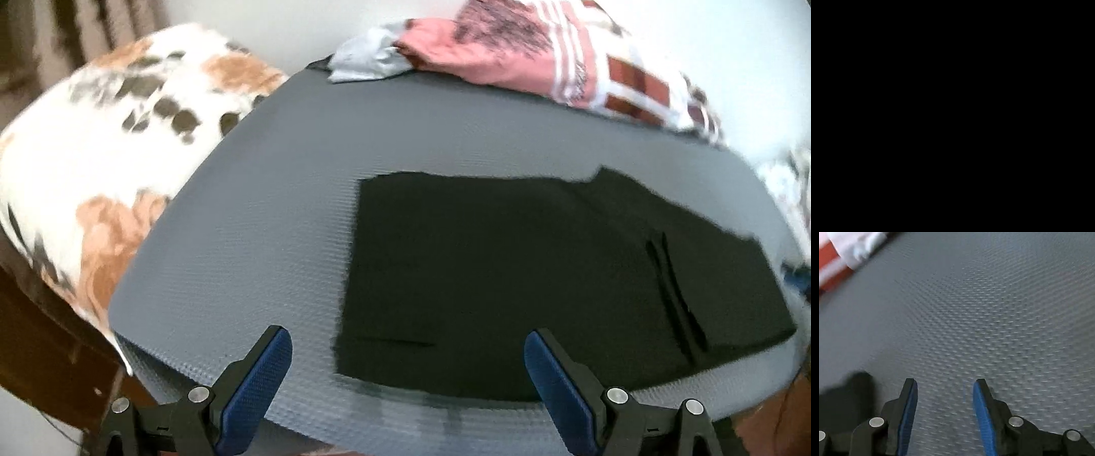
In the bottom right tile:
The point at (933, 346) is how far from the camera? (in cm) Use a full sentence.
The camera is separated from the point at (933, 346) by 18.2 centimeters.

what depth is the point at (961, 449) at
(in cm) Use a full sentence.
As far as I can tell, the point at (961, 449) is 12.6 centimeters from the camera.

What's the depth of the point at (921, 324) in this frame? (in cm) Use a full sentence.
The point at (921, 324) sits 20.3 centimeters from the camera.

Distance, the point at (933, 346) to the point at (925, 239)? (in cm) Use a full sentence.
Taking depth into account, the point at (933, 346) and the point at (925, 239) are 21.2 centimeters apart.

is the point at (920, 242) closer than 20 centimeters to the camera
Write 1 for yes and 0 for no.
0

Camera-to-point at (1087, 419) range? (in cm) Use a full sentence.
Measured from the camera, the point at (1087, 419) is 10.0 centimeters away.

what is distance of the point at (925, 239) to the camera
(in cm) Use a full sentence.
Along the camera's viewing axis, the point at (925, 239) is 29.6 centimeters out.

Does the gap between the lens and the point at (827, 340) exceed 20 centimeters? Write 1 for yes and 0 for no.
1

